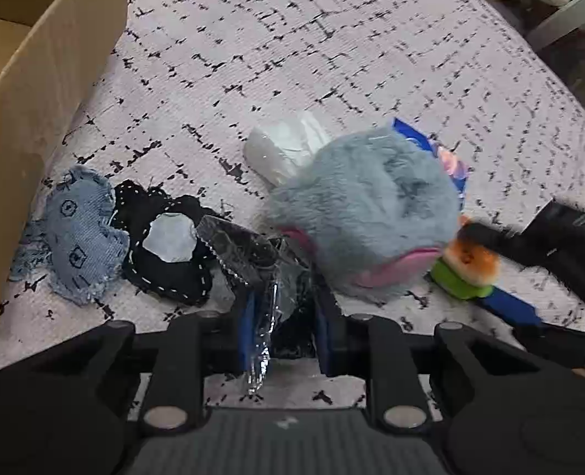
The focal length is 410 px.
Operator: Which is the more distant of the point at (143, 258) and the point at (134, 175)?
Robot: point at (134, 175)
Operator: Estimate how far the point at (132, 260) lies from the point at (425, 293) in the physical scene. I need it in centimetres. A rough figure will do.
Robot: 17
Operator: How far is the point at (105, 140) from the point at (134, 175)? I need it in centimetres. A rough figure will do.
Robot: 3
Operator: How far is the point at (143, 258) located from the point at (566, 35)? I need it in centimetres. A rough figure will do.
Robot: 78
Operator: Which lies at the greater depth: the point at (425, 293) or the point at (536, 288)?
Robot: point at (536, 288)
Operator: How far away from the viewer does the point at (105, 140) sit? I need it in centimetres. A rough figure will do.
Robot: 21
